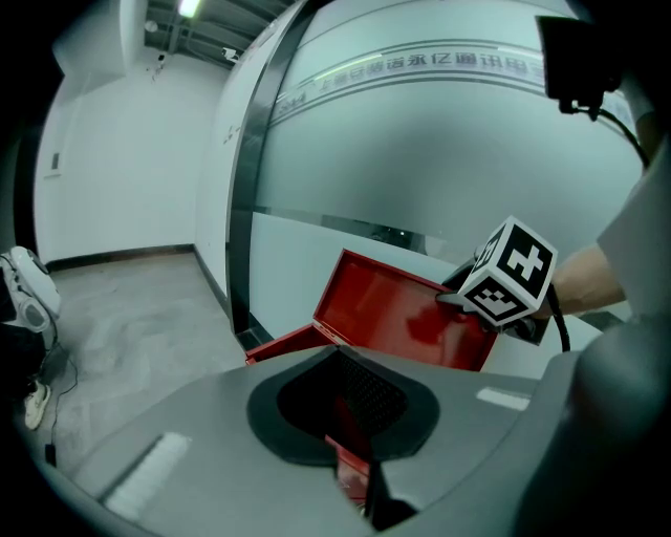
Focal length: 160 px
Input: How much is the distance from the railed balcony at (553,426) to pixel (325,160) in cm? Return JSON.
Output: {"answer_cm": null}
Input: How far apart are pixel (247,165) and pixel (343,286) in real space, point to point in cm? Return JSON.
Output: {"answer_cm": 74.2}
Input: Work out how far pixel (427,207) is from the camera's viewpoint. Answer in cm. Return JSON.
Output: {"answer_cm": 29.6}
